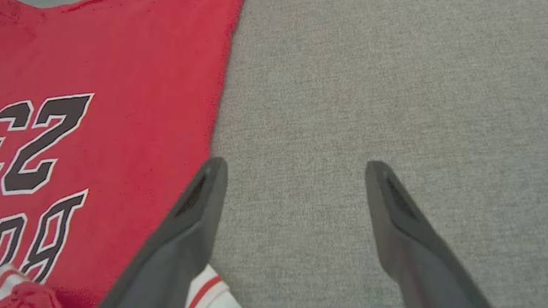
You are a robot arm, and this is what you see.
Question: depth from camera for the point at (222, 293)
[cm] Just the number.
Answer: 16.2

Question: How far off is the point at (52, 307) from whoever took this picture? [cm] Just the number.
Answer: 17.1

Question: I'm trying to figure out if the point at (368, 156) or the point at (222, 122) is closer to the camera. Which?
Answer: point at (368, 156)

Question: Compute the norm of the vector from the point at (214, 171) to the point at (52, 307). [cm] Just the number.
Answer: 13.1

